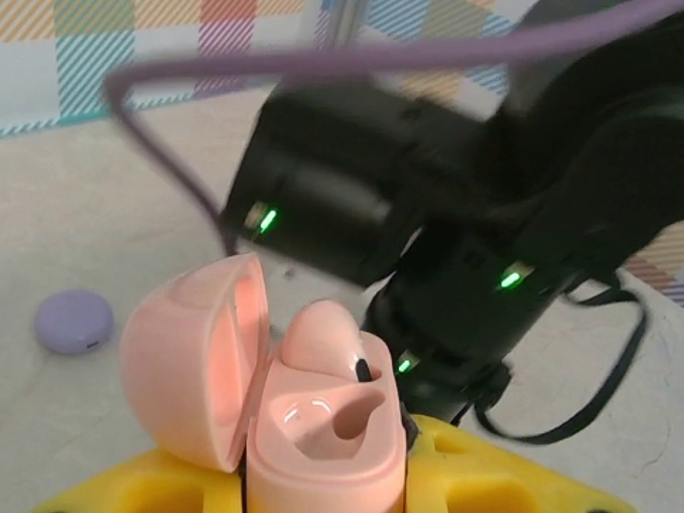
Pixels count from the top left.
1. Slicing the image top to bottom at a point between the earbud seen at column 322, row 342 and the small purple round disc seen at column 76, row 321, would the small purple round disc seen at column 76, row 321 be in the right or left half?
left
2. Someone sharing the camera's viewpoint is told to glance toward the pale pink charging case seen at column 211, row 307. With 12 o'clock straight ahead, should they glance nearer 3 o'clock or 9 o'clock?
9 o'clock
3. When grasped by the same hand, would the small purple round disc seen at column 76, row 321 stick out less far from the fingers than the earbud seen at column 322, row 342?
no
4. If they were exactly equal in size, which would fill more of the frame: the earbud seen at column 322, row 342 or the small purple round disc seen at column 76, row 321?
the earbud
5. Suppose a lens blur is added that grows stronger with distance from the camera. Which of the earbud seen at column 322, row 342 or the small purple round disc seen at column 76, row 321 would be less blurred?
the earbud
6. To push the small purple round disc seen at column 76, row 321 toward the earbud seen at column 322, row 342, should I put my hand on the left or right side of the small purple round disc seen at column 76, row 321, as seen from the camera?
left
